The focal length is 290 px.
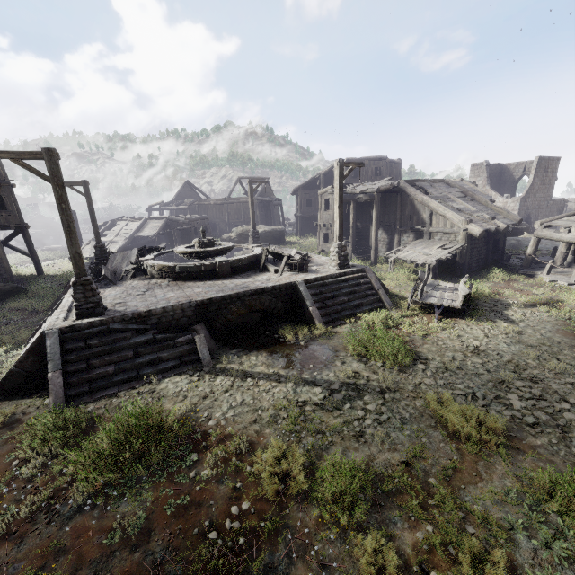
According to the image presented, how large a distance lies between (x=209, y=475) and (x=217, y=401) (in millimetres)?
2098

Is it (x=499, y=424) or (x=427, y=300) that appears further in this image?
(x=427, y=300)

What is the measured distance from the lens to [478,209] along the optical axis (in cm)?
1855

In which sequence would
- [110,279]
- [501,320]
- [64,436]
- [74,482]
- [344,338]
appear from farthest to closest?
[110,279]
[501,320]
[344,338]
[64,436]
[74,482]

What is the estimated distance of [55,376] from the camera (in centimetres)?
734

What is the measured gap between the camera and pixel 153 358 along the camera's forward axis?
841 centimetres

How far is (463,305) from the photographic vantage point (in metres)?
12.1

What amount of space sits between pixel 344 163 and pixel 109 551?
13.4 metres

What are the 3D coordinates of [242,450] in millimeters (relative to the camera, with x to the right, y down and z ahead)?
(-900, 3235, 5703)

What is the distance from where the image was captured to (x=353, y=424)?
623 centimetres

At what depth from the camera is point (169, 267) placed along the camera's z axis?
1260cm

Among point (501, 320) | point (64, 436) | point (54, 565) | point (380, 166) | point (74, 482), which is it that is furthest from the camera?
point (380, 166)

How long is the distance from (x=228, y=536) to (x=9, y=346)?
37.4ft

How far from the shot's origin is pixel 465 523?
4289mm

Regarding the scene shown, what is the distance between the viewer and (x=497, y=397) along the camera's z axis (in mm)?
6848

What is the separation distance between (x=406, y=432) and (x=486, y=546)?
2.06 m

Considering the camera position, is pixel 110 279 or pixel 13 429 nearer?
pixel 13 429

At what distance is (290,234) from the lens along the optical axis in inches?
1660

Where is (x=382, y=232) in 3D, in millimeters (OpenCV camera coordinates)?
(7325, -4270, 22219)

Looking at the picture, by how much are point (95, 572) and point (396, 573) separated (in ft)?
13.5

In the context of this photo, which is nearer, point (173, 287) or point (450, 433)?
point (450, 433)

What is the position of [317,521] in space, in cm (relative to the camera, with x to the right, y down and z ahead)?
(47, 365, 448)

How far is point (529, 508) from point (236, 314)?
28.2 feet
